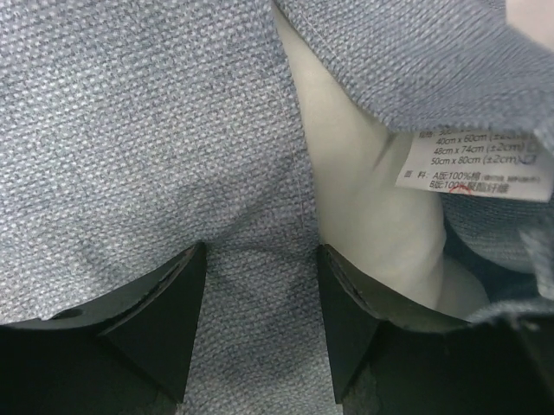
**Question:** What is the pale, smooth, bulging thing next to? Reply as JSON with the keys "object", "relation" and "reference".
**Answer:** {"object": "pale bulging thing", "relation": "next to", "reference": "grey fabric"}

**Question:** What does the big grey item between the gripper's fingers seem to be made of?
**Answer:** It seems to be made of woven cloth.

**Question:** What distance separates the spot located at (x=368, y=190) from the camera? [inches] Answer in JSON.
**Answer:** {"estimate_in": 6.0}

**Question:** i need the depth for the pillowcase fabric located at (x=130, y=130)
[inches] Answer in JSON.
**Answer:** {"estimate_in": 5.2}

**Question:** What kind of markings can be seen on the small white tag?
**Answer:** Printed numbers and Chinese characters

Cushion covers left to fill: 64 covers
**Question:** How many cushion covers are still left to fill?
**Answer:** There are 64 covers left to fill.

